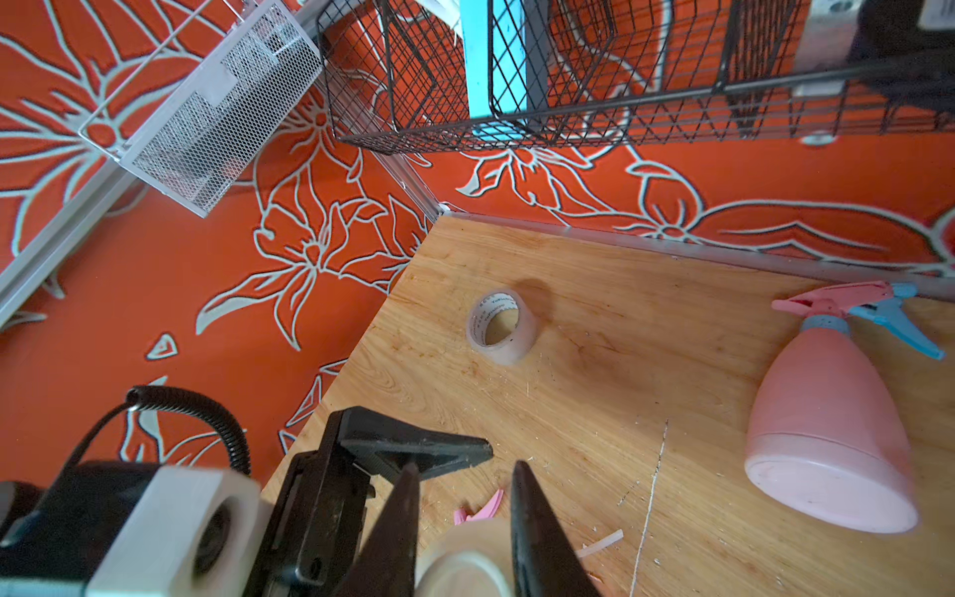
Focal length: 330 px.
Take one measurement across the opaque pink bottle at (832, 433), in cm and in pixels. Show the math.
Physical size ≈ 19.2 cm
Edges: (831, 523), (835, 286)
Apparent size = sqrt((835 - 831)^2 + (523 - 286)^2) = 237 px
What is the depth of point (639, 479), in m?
0.33
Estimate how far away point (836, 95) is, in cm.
14.2
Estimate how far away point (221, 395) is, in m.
0.59
